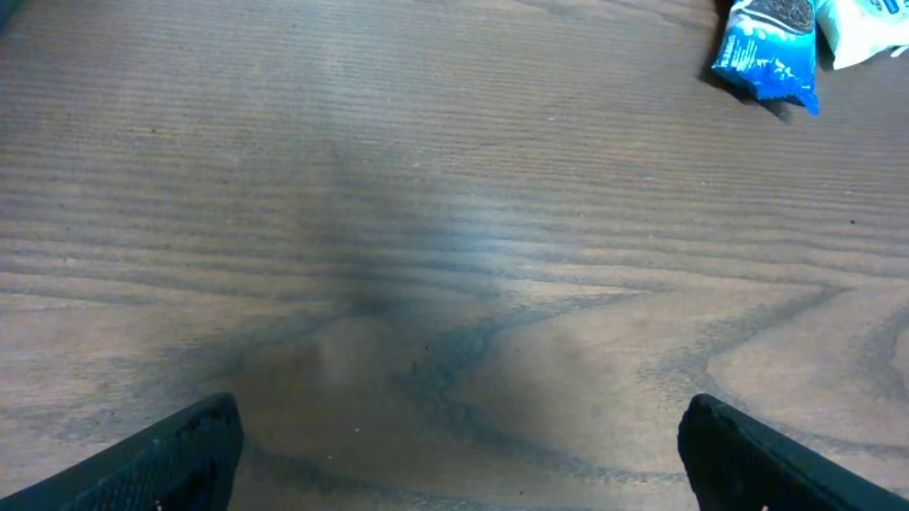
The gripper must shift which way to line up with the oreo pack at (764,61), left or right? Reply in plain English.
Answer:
My answer: right.
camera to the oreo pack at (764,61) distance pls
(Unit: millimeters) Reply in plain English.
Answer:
263 mm.
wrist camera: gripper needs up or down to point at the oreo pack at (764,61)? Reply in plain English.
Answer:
That's a move up.
